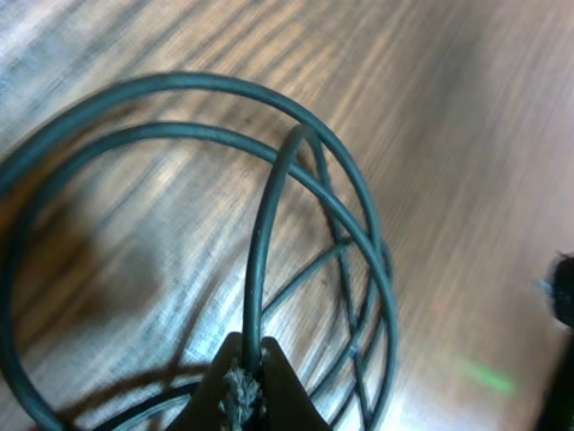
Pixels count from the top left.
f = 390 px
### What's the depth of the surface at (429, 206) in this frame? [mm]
Around 184 millimeters.

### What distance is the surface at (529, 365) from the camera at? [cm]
Around 27.2 centimeters.

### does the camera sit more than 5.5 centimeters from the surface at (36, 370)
Yes.

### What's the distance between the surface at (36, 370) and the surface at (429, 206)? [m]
Around 0.163 meters.

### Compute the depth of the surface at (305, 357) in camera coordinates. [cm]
Around 14.7 centimeters.

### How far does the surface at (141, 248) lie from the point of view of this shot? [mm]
Around 105 millimeters.

